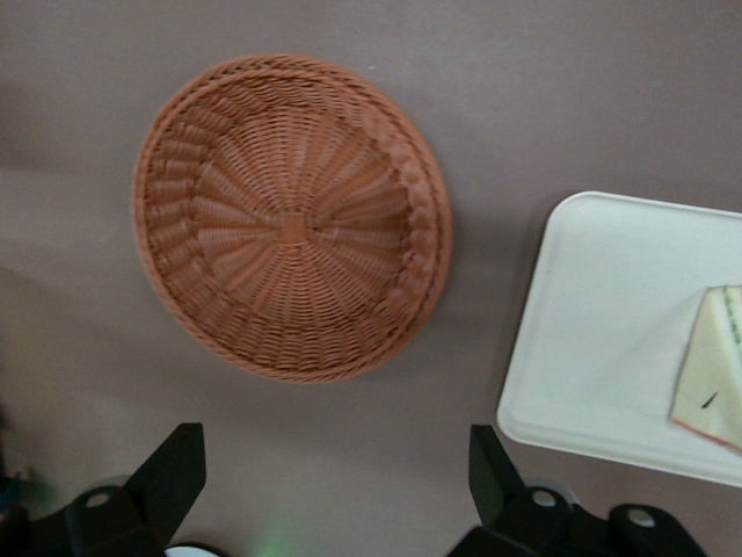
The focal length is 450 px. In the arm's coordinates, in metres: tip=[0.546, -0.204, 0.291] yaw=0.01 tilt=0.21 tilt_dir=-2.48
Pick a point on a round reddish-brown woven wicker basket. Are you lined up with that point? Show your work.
Round reddish-brown woven wicker basket: pixel (292, 209)
Going straight down, the gripper lands at: (407, 257)
Gap right in the picture ≈ -0.111 m
Gap up in the picture ≈ 0.043 m
Picture right, in the arm's axes = (cos(yaw), sin(yaw)) = (cos(0.01), sin(0.01)) = (1.000, 0.010)
Picture up, in the arm's axes = (-sin(yaw), cos(yaw)) = (-0.010, 1.000)
Move = gap right * picture right + gap up * picture up = -0.111 * (1.000, 0.010) + 0.043 * (-0.010, 1.000) = (-0.111, 0.042) m
Goal = tip + move = (0.546, -0.204) + (-0.111, 0.042) = (0.435, -0.162) m
Length of the move = sqrt((-0.111)^2 + 0.042^2) = 0.119 m
Lined up (within 0.02 m)? 0.119 >= 0.02, so no
